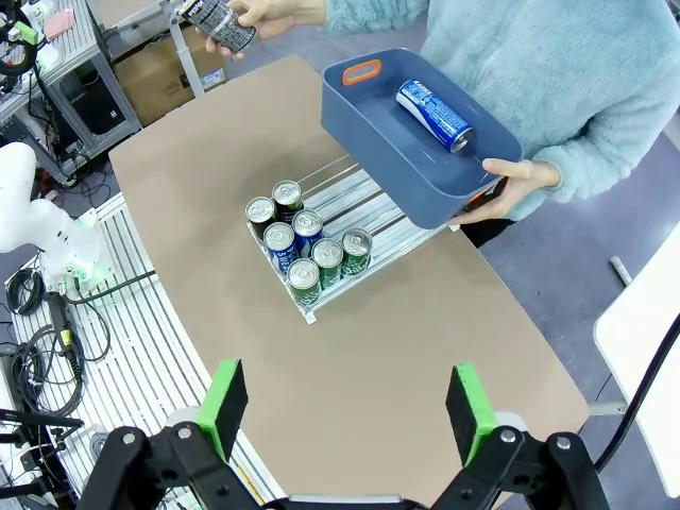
For the spot at pixel (x=364, y=434) and the spot at pixel (x=227, y=139), whose distance to the camera is larger?
Answer: the spot at pixel (x=227, y=139)
how far behind the spot at pixel (x=631, y=138), depth-wise, is the spot at pixel (x=437, y=352) (centimetres)?
Answer: approx. 23.7 centimetres
Give the depth of the spot at pixel (x=533, y=251) relative to the camera. Answer in centimetres.
Answer: approx. 175.6 centimetres
does the spot at pixel (x=554, y=267) sit closer to the lens than the spot at pixel (x=447, y=473) does
Answer yes or no.
Answer: no
